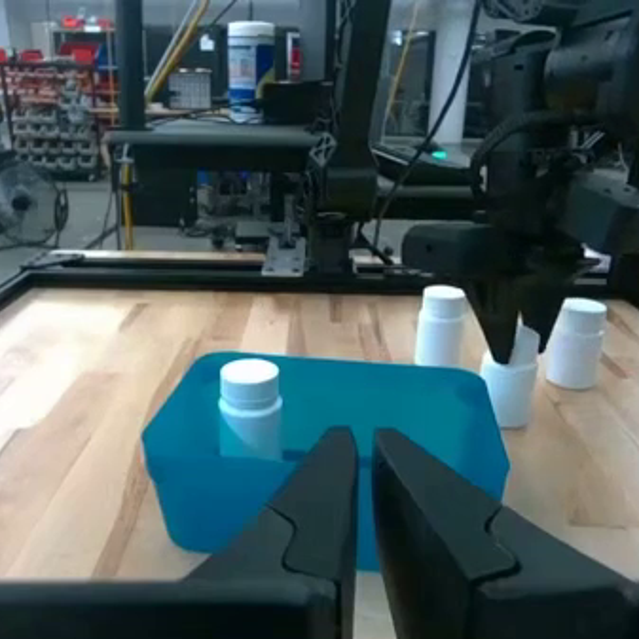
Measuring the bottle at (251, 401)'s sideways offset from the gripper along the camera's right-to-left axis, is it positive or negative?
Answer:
positive
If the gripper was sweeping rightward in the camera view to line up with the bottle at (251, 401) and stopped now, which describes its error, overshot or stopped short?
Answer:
overshot
